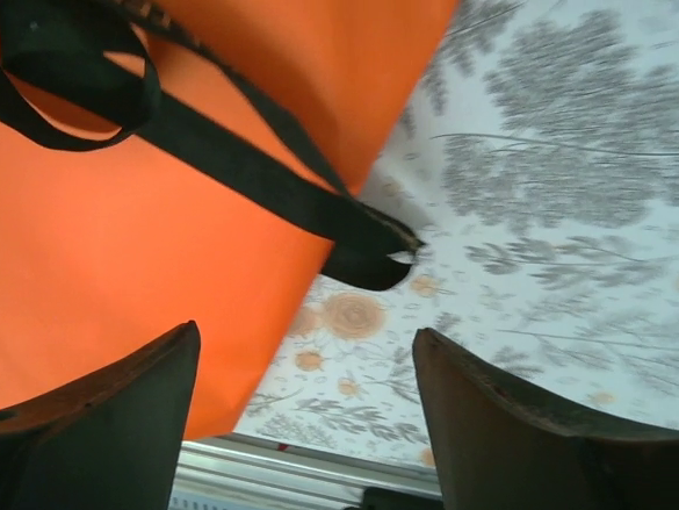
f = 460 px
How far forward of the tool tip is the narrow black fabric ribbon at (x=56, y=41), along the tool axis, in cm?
9.6 centimeters
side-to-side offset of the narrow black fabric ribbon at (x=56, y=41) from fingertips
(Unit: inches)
Left: 3.7 inches
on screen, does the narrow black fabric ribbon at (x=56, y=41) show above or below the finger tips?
Above
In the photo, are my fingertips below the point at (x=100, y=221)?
Yes
